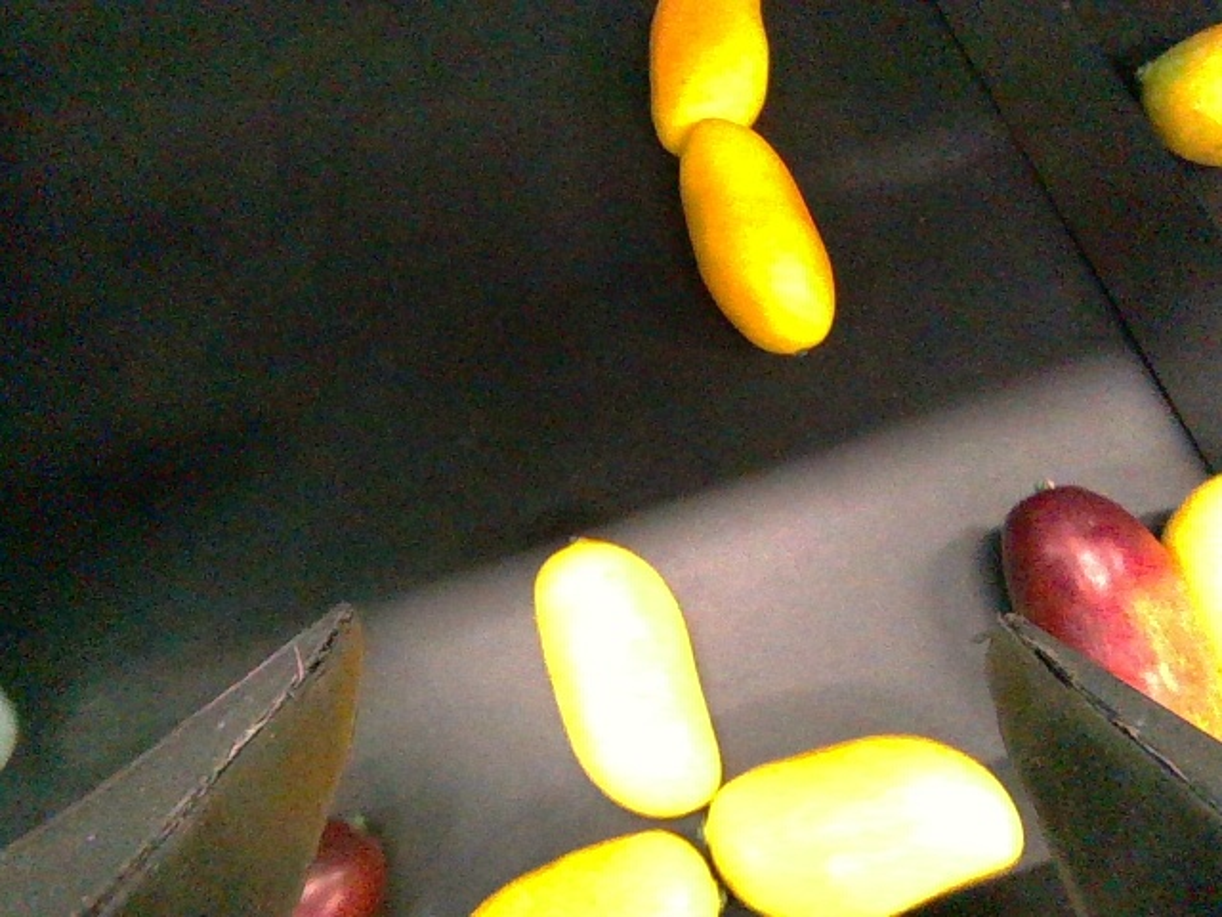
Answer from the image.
Not the length, the width: how wide is the mango at [625, 673]? Reply in plain English.
=> The physical width of the mango at [625, 673] comes out to 5.8 cm.
Depth reading at the mango at [625, 673]? Reply in plain English.
=> From the lens, the mango at [625, 673] is about 29.4 cm away.
What's the camera's distance to the dark tabletop at [287, 287]? Reply in plain English.
=> From where the picture was taken, the dark tabletop at [287, 287] is about 41.3 cm away.
real length of the mango at [625, 673]? Reply in plain English.
=> The object referred to as the mango at [625, 673] is roughly 11.3 cm long.
